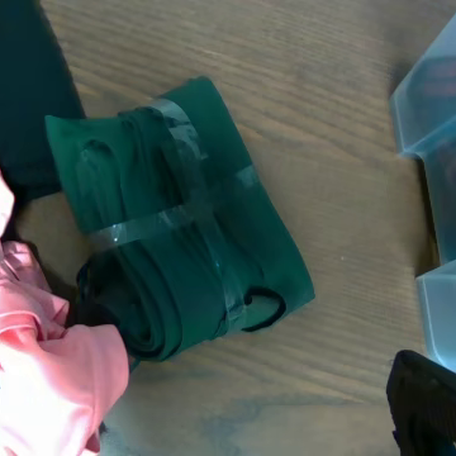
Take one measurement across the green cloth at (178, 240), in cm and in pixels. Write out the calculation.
Actual size ≈ 14.6 cm
Edge pixels: (145, 107), (204, 339)
Apparent size = sqrt((204 - 145)^2 + (339 - 107)^2) = 239 px
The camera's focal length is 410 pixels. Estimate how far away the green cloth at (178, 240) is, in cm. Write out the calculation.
Distance from the camera = focal length * actual size / apparent size = 410 * 14.6 / 239 = 25.0 cm
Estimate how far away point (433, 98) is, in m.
0.292
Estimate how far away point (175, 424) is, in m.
0.258
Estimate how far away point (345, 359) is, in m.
0.286
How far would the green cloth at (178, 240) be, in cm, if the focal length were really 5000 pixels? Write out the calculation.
Distance from the camera = focal length * actual size / apparent size = 5000 * 14.6 / 239 = 305.4 cm
